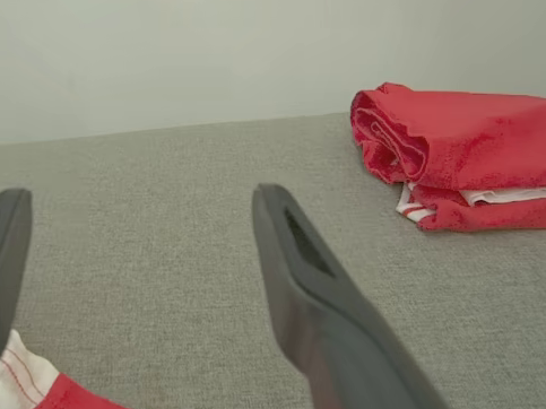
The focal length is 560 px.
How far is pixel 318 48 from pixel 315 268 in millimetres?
583

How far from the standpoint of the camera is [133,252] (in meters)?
0.31

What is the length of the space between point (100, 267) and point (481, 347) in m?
0.19

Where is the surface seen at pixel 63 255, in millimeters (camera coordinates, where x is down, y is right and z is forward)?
(30, -121, 307)

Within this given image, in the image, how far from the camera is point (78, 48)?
0.60 metres

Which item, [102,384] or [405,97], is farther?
[405,97]

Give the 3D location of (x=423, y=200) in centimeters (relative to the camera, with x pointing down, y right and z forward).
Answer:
(-0.3, 8.4, 34.1)

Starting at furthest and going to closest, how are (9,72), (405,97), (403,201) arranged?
(9,72)
(405,97)
(403,201)

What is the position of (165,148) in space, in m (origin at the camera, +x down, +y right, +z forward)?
(-0.045, -0.085, 0.437)

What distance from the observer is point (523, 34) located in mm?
672

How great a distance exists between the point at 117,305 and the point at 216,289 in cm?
5.2

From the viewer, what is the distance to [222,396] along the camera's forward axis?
0.24 m

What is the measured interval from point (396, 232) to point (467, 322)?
0.07m

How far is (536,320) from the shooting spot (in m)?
0.28

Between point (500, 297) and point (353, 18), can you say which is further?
point (353, 18)

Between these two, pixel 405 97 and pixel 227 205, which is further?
pixel 405 97

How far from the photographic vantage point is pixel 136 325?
0.27m

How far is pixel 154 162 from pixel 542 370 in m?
0.27

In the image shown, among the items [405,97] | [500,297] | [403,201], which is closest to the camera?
[500,297]

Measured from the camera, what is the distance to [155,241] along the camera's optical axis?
0.32 metres

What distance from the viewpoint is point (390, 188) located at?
1.237 ft

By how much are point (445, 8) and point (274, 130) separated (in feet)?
0.97

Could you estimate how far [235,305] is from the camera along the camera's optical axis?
279 mm
